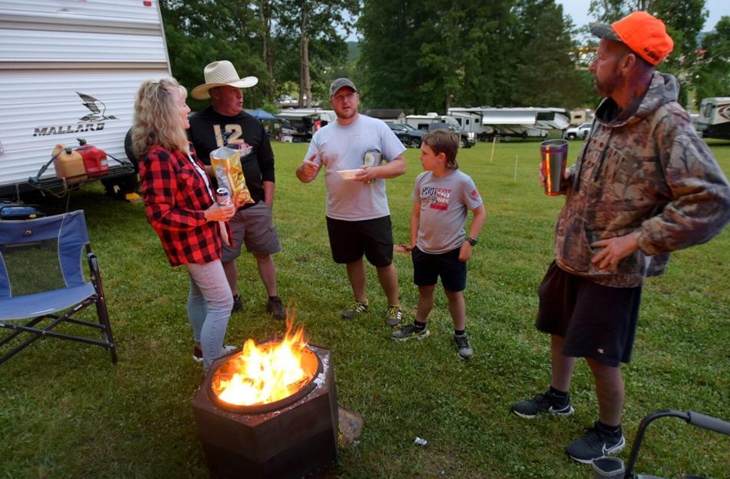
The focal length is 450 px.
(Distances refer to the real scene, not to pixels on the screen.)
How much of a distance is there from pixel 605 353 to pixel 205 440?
189 cm

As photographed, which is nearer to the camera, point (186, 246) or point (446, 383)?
point (186, 246)

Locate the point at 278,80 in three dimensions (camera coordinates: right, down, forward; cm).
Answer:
(-738, -1348, 3851)

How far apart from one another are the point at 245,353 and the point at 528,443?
1.62 meters

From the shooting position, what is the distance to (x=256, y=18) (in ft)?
102

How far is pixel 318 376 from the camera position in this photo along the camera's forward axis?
211 centimetres

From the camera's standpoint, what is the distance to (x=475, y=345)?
11.5 ft

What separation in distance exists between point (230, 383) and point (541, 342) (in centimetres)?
250

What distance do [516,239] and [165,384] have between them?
4.99 meters

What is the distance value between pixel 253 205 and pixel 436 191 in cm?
147

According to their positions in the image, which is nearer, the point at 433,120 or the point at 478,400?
the point at 478,400

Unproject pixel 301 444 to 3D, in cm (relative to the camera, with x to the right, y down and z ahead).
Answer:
(-29, 94, 205)

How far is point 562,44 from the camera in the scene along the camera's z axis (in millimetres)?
38929

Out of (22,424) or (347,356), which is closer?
(22,424)

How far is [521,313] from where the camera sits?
13.3 feet

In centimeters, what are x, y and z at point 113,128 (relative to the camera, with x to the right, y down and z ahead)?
(-370, -162, 655)

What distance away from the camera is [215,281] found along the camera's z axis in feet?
8.90

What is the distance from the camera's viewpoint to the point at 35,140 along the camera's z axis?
227 inches

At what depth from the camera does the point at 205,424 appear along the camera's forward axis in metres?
1.99

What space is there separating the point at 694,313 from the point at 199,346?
423 cm

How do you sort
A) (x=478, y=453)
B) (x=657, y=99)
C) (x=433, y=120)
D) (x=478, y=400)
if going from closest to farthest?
1. (x=657, y=99)
2. (x=478, y=453)
3. (x=478, y=400)
4. (x=433, y=120)

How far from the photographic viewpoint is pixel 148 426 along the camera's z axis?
102 inches

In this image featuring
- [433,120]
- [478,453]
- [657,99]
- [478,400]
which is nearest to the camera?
[657,99]
